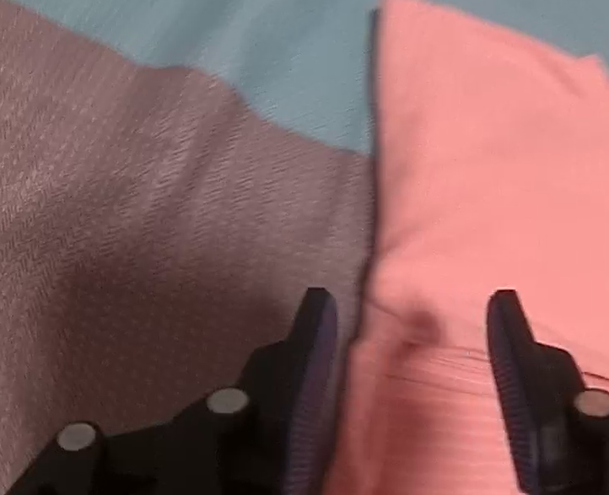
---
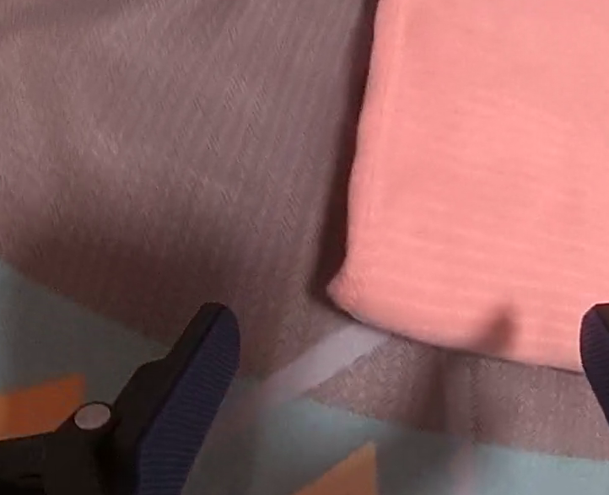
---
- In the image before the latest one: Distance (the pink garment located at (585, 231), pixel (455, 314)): 8.1 cm.
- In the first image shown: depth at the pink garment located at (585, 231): 20.0 cm.
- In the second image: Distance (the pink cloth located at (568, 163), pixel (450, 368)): 9.0 cm.
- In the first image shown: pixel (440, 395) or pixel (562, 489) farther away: Pixel (440, 395).
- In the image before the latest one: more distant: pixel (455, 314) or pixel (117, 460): Pixel (455, 314).
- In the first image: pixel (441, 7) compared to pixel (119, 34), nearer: Pixel (119, 34).
